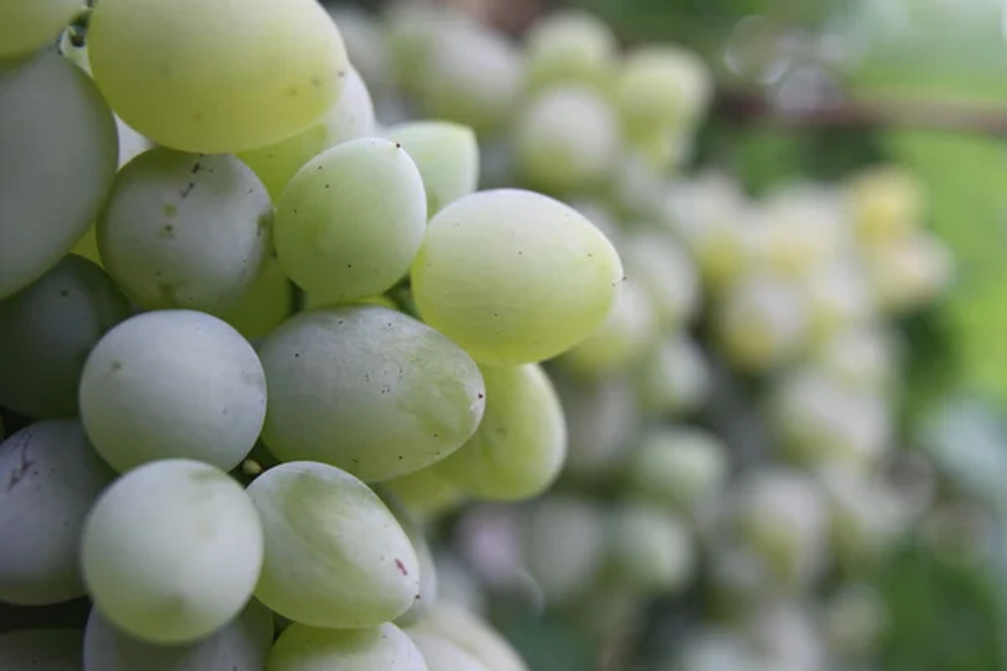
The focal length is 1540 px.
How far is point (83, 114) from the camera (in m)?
0.17
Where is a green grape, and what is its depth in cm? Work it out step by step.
Pixel: (368, 391)
Opposite edges: (266, 376), (482, 406)
Apparent size = sqrt((482 - 266)^2 + (406 - 376)^2) = 218 px
Physical size ≈ 2.5 cm
Depth = focal length * physical size / apparent size = 1540 * 2.5 / 218 = 17.7 cm
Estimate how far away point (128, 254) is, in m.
0.17
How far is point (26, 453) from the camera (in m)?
0.17
